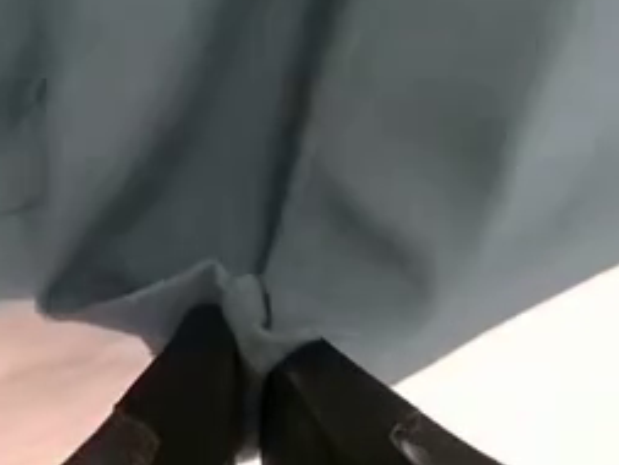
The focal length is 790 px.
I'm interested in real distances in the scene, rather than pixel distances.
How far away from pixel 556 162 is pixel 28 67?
98 mm

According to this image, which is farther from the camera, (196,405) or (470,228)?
(470,228)

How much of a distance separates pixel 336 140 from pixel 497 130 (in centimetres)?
2.9

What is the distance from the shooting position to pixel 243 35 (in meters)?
0.14

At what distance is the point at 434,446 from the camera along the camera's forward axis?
71 mm

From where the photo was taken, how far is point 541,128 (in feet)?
0.49

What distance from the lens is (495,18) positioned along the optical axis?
14.4 centimetres

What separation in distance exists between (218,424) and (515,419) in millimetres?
163

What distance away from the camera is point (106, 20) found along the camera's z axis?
126 millimetres

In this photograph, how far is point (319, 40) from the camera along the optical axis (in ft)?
0.46

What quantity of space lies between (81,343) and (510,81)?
0.326ft

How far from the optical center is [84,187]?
0.425 feet

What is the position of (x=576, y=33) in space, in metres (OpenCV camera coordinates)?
(0.046, -0.035, 0.148)

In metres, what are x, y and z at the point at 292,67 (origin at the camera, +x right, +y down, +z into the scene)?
(-0.003, -0.029, 0.140)

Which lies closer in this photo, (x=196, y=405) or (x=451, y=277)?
(x=196, y=405)

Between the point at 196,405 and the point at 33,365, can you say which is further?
the point at 33,365

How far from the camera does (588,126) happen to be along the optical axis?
159 mm

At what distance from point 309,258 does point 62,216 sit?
0.04 meters

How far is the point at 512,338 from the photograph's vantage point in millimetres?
219

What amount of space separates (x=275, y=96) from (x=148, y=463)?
0.09m

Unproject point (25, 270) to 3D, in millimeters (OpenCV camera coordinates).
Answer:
(-50, 7, 134)
